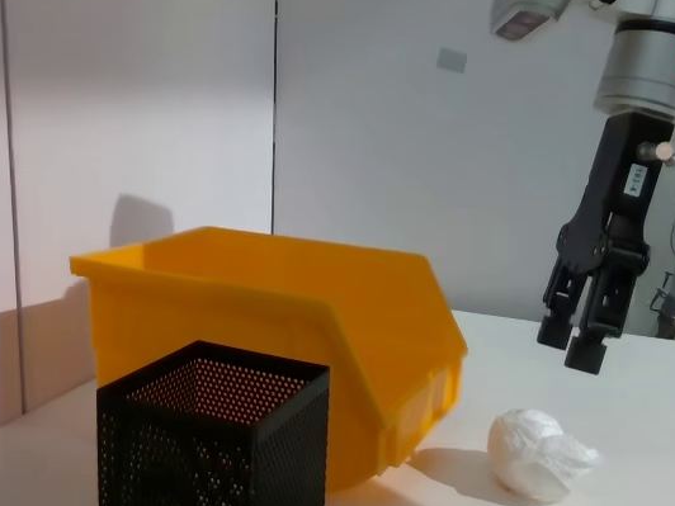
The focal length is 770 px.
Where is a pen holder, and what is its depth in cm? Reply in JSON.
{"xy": [213, 433], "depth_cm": 28.6}
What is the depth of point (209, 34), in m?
0.723
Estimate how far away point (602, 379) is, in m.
0.635
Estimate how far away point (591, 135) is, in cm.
77.8
